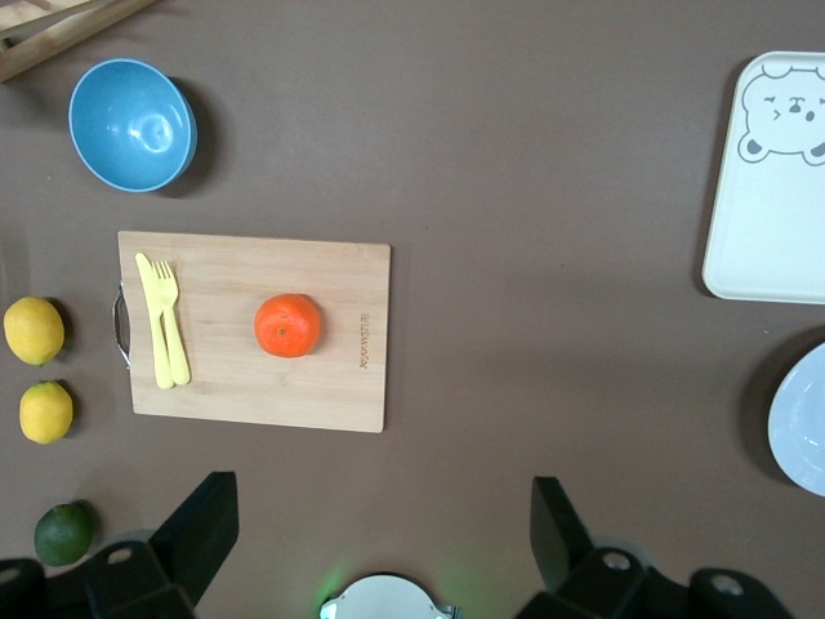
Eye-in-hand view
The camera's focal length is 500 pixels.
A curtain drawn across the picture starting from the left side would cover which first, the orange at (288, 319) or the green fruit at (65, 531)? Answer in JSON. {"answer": "the green fruit"}
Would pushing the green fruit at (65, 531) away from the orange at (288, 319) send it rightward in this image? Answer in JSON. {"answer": "no"}
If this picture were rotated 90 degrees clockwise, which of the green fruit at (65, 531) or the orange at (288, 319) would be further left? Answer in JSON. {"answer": "the green fruit"}
